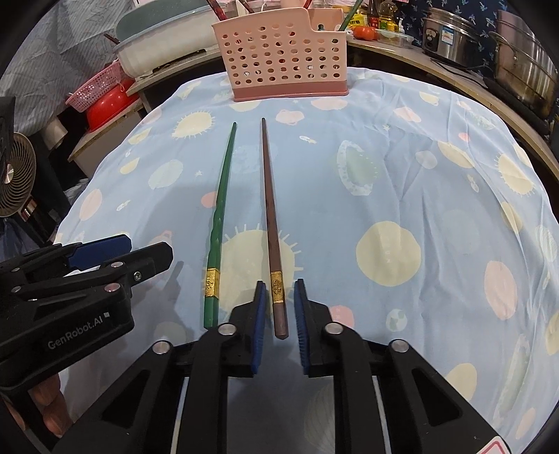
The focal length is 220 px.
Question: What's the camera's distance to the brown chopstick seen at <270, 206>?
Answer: 16.5 centimetres

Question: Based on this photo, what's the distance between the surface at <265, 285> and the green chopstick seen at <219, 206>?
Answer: 7.9 centimetres

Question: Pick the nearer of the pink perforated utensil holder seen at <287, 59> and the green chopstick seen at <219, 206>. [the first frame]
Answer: The green chopstick

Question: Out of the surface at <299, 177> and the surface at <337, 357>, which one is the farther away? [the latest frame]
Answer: The surface at <299, 177>

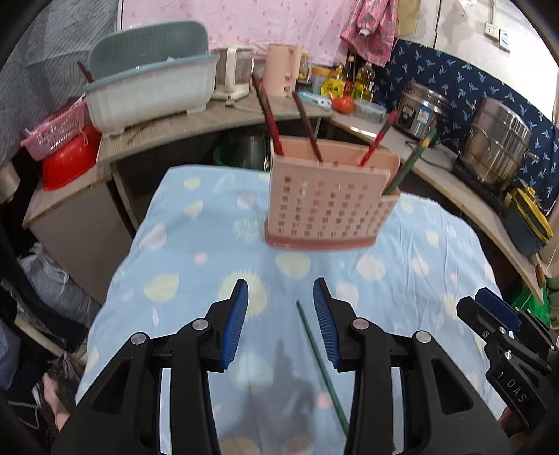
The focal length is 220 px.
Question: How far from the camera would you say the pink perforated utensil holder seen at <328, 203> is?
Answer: 26.1 centimetres

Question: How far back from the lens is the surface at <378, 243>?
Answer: 34.8 centimetres

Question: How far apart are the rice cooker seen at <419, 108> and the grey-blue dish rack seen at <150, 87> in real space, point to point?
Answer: 98.0 centimetres

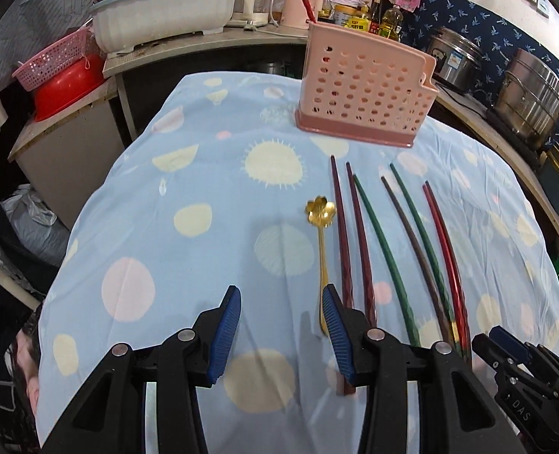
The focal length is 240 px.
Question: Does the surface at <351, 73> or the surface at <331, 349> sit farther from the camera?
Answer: The surface at <351, 73>

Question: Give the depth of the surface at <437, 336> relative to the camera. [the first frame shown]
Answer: 9.4 centimetres

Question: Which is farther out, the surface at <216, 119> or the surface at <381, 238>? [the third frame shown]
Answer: The surface at <216, 119>

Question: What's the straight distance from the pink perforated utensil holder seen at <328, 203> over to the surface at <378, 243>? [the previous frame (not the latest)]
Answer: 15.2 centimetres

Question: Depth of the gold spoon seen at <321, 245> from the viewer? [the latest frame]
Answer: 19.5 centimetres

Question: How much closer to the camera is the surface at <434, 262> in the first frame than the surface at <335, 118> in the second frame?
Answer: 63.5 centimetres

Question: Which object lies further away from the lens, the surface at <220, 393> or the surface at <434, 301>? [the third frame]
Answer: The surface at <434, 301>

